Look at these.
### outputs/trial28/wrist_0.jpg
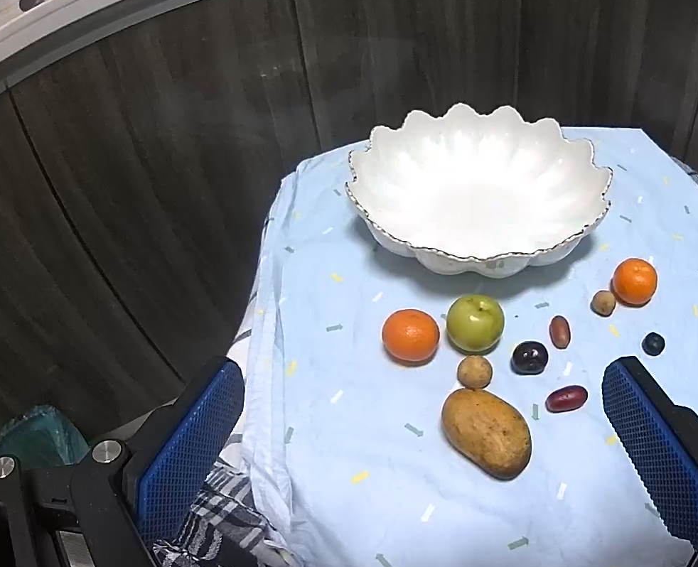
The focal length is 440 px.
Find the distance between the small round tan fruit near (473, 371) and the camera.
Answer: 0.32 m
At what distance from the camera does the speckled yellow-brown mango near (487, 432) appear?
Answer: 0.27 m
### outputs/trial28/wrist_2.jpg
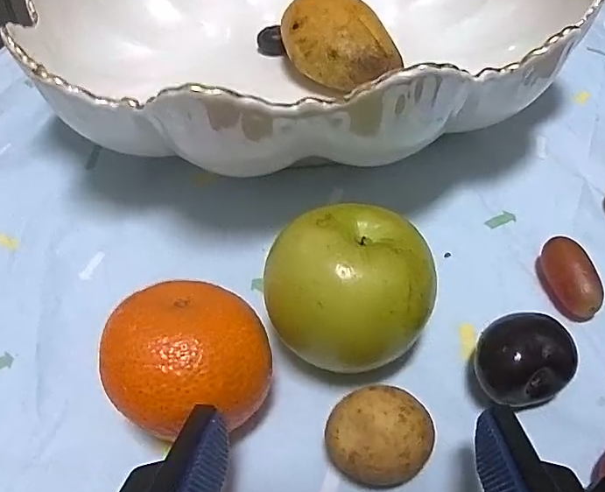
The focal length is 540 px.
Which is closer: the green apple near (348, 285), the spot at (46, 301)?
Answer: the green apple near (348, 285)
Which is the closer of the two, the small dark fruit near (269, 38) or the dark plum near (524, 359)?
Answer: the dark plum
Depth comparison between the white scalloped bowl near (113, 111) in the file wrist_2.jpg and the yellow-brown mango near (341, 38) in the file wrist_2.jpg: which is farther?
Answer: the yellow-brown mango
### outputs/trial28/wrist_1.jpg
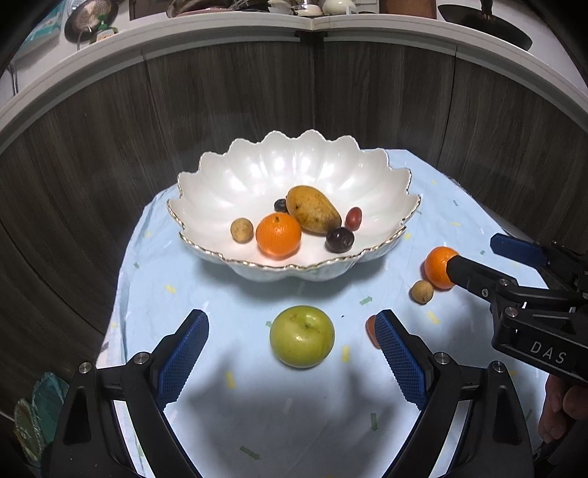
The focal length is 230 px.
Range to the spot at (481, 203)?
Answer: 0.37 m
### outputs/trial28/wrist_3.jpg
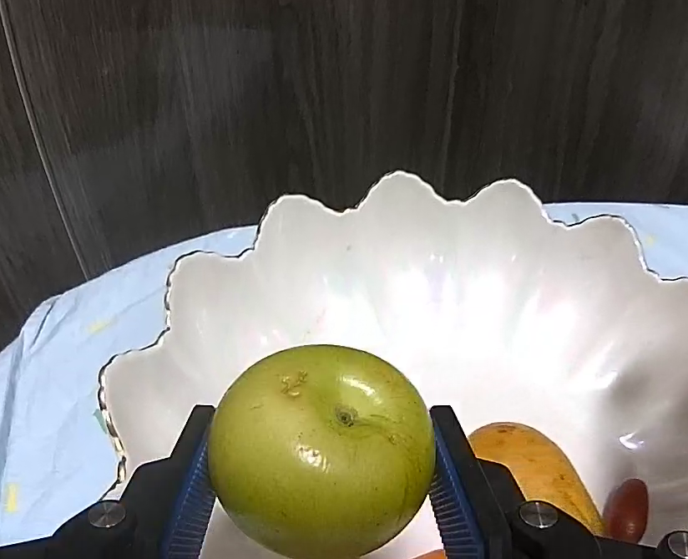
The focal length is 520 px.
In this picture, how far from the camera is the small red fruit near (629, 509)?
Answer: 0.18 m
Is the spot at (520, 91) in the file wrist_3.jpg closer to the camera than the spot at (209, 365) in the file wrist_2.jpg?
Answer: no
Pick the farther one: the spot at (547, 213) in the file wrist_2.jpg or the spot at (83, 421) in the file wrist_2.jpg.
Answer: the spot at (547, 213) in the file wrist_2.jpg
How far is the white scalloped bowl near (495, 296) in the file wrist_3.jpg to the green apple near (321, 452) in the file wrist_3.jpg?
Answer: 0.20 m
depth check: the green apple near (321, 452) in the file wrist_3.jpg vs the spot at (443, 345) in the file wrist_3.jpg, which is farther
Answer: the spot at (443, 345) in the file wrist_3.jpg
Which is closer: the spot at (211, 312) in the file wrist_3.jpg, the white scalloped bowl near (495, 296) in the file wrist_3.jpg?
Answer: the spot at (211, 312) in the file wrist_3.jpg
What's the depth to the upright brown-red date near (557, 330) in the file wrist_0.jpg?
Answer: 0.34 m
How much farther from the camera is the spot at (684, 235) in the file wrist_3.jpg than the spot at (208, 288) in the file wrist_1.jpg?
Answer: 0.13 m
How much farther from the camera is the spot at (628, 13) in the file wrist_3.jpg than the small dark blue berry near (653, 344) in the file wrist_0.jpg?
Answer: 0.06 m
